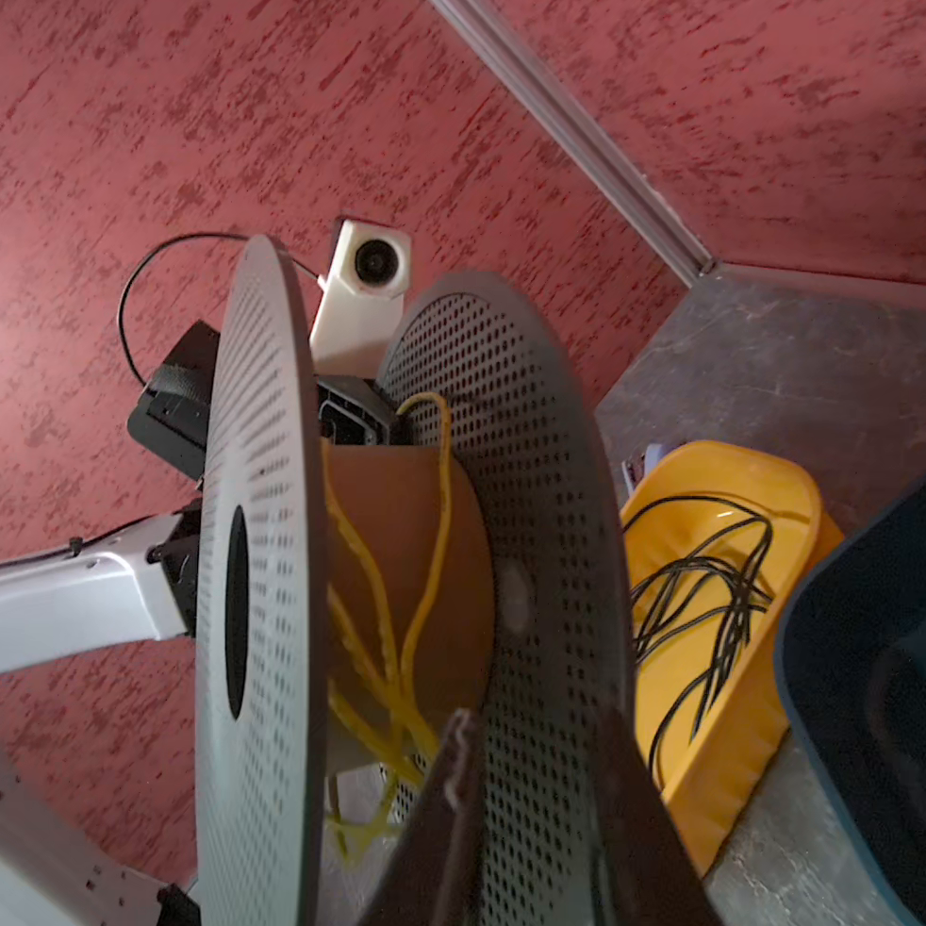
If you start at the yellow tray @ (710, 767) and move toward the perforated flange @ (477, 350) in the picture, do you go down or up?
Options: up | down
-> up
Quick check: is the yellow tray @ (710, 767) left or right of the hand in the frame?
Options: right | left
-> right
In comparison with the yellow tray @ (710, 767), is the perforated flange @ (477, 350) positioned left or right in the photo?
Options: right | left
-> left
